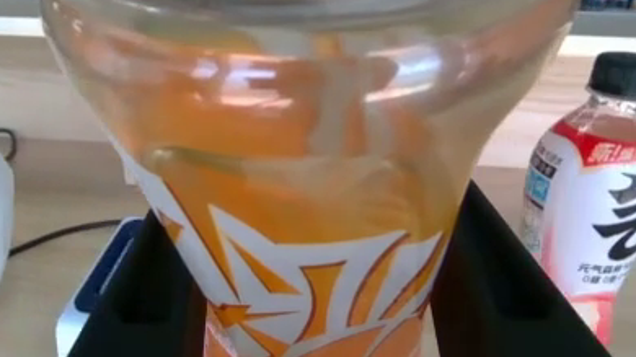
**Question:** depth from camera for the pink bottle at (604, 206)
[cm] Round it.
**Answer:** About 28 centimetres

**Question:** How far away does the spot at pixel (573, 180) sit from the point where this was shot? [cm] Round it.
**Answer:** About 29 centimetres

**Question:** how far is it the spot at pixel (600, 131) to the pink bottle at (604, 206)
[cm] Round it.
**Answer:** About 4 centimetres

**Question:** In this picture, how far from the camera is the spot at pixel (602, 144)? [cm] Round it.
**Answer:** About 28 centimetres

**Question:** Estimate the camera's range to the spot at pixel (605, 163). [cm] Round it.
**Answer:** About 28 centimetres

